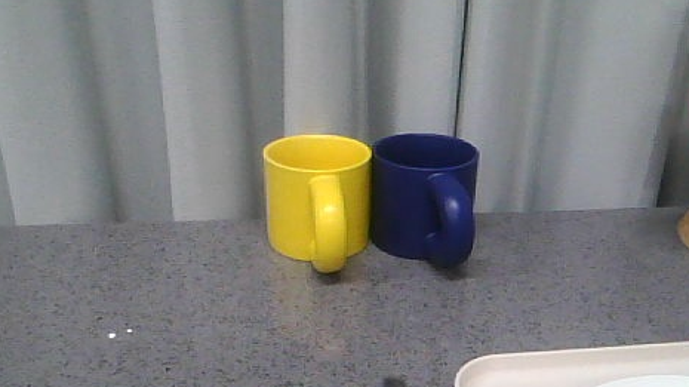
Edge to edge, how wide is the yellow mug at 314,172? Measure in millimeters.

83

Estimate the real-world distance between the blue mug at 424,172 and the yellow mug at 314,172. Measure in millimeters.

85

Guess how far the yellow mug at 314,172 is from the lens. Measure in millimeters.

560

